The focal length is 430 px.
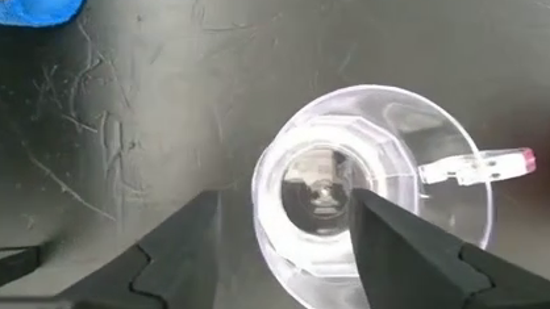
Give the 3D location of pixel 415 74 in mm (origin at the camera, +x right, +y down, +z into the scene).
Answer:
(71, -41, 221)

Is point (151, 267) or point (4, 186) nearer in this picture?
point (151, 267)

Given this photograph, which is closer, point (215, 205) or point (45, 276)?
point (215, 205)

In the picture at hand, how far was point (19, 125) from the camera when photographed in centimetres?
20.0

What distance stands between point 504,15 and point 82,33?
21.8 centimetres

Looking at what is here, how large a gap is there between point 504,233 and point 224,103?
0.156 metres

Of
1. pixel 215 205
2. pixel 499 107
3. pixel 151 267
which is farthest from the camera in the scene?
pixel 499 107

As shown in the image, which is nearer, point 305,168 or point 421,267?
point 421,267

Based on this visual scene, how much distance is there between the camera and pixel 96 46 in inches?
8.08

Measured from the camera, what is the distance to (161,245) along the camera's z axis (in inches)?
2.91

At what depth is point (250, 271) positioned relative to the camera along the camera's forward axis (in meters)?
0.210

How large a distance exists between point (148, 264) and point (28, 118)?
17.2 centimetres

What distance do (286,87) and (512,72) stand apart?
118 mm

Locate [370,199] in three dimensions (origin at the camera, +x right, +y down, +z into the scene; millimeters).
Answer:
(22, 10, 100)

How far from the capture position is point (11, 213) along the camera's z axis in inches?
7.83

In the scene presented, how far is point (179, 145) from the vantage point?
208 millimetres

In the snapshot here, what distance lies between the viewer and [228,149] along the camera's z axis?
0.210 metres

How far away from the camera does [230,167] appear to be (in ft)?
0.689

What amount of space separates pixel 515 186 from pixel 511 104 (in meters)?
0.042

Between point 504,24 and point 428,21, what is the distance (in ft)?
0.134

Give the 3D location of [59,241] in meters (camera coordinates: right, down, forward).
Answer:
(-0.104, 0.042, 0.201)

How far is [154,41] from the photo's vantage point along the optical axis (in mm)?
208

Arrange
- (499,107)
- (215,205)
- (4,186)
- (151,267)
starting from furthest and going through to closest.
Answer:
1. (499,107)
2. (4,186)
3. (215,205)
4. (151,267)
